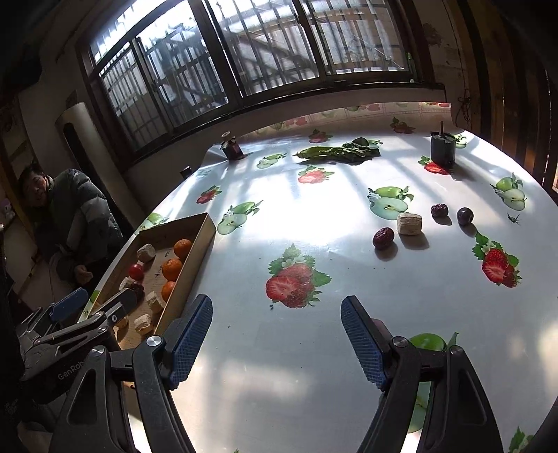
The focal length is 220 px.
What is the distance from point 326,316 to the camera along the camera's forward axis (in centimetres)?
19.7

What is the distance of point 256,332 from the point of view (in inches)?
8.14

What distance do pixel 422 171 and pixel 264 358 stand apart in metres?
0.404

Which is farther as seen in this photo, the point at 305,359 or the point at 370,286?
the point at 370,286

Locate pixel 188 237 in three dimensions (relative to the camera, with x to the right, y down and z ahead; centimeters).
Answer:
(-16.7, -0.7, 38.5)

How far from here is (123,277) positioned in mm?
350

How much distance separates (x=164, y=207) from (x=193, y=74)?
1.318 metres

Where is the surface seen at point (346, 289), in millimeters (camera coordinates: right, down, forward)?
(74, 52, 212)

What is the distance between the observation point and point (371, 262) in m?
0.226

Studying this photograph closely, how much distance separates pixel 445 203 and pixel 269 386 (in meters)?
0.335

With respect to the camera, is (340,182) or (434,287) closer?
(434,287)

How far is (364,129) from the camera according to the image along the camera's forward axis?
21.58 inches

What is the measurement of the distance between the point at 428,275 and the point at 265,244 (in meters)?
0.217

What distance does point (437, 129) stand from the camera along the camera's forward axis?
0.455m

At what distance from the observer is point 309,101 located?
1053mm

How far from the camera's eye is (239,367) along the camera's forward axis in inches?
7.12

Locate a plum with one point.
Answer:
(465, 216)

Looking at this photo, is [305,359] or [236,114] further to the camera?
[236,114]
